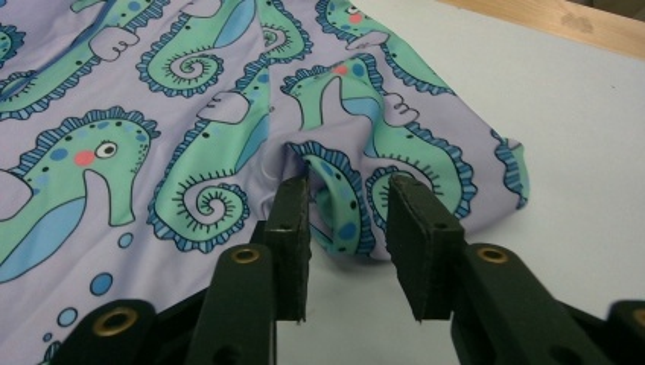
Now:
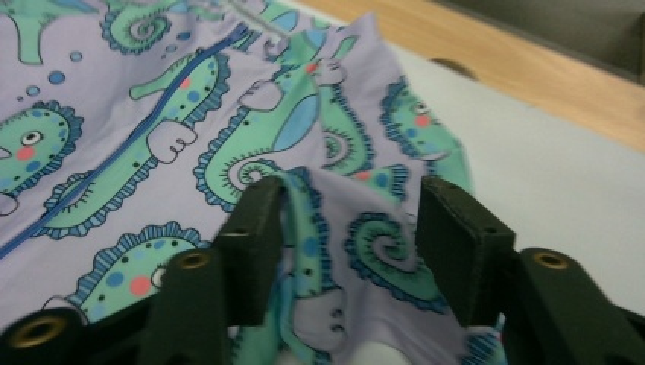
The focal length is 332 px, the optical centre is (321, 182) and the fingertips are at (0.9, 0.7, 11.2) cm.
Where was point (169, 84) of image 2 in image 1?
out of view
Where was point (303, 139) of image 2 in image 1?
[242, 35]
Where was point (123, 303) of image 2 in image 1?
[68, 174]
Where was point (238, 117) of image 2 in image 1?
[179, 23]
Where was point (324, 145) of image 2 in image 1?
[263, 37]
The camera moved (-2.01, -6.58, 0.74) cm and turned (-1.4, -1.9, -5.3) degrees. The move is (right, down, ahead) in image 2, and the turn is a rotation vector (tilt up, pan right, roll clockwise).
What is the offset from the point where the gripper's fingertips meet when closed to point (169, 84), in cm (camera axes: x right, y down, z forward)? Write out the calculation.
In image 1: out of view, so can't triangulate
Estimated depth ≈ 18.2 cm
Right of the camera = (x - centre x) × depth / focal length = (169 - 321) × 18.2 / 332 = -8.3 cm
Down from the camera = (y - centre y) × depth / focal length = (84 - 182) × 18.2 / 332 = -5.4 cm
From the fingertips = (right, down, depth) - fingertips = (-8.3, -5.4, 18.2) - (0.9, 0.7, 11.2) = (-9.2, -6.1, 7.0) cm
Is that point where the fingertips would close? no
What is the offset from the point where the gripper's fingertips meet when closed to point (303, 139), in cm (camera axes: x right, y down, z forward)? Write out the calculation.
In image 1: (242, 35)
Lens distortion: small
Without the rotation = (242, 35) rotated by (1.4, 1.9, 5.3) degrees = (267, 20)
Parallax in y = 20 - 139 = -119 px
Pixels from centre = 20 - 182 = -162 px
Depth = (focal length × move down - pixels from centre × move ahead) / parallax = (332 × (-6.58) - (-162) × 0.74) / (-119) = (-2184.56 - (-119.88)) / (-119) = -2064.68 / (-119) = 17.4 cm
Right of the camera = (x - centre x) × depth / focal length = (303 - 321) × 17.4 / 332 = -0.9 cm
Down from the camera = (y - centre y) × depth / focal length = (139 - 182) × 17.4 / 332 = -2.3 cm
From the fingertips = (right, down, depth) - fingertips = (-0.9, -2.3, 17.4) - (0.9, 0.7, 11.2) = (-1.8, -3.0, 6.2) cm
Is that point where the fingertips would close? no
